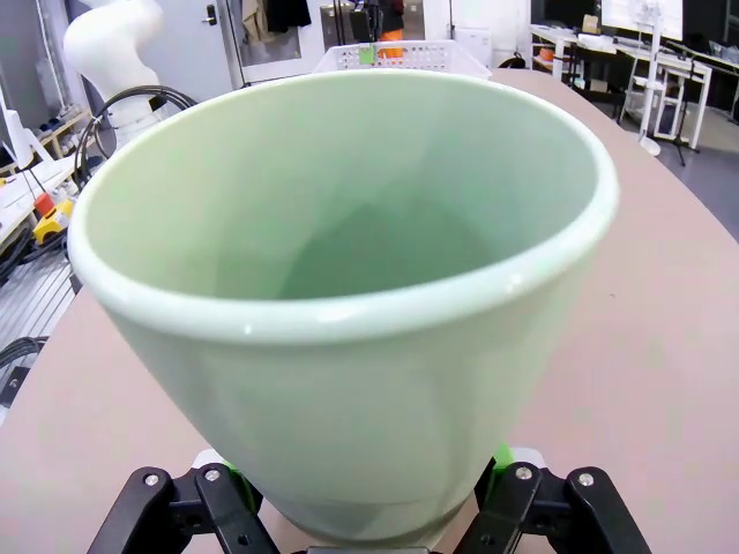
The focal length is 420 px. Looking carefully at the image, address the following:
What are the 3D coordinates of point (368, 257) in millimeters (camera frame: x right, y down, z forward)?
(-1, -10, 123)

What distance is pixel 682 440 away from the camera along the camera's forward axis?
16.6 centimetres

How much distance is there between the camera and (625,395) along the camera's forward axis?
7.63 inches

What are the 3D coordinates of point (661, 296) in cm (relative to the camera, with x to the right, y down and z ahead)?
(20.2, 0.4, 24.5)

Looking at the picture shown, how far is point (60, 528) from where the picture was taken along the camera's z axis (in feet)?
0.50

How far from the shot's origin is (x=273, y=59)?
3.44m

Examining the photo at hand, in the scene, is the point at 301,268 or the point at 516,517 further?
the point at 301,268

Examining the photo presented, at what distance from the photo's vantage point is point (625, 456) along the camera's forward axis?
0.551ft

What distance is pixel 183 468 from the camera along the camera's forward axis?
186mm

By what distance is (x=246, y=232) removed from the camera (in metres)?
0.10

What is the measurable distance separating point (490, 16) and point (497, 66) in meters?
0.49

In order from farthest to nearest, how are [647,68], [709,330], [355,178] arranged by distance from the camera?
[647,68] → [709,330] → [355,178]

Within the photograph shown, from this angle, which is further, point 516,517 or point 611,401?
point 611,401

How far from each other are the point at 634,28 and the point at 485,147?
3006mm

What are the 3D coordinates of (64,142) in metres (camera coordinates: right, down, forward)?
(-2.285, -1.104, 2.394)

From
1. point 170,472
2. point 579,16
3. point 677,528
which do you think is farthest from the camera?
point 579,16

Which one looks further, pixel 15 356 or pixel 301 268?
pixel 15 356

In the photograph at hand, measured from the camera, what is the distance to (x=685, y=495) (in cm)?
14.4

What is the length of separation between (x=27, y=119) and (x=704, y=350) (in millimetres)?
3663

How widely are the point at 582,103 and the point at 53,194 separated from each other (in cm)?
110.7

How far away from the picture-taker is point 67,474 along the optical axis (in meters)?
0.18

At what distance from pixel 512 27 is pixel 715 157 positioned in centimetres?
213.3

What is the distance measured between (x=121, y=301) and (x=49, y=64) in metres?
3.77
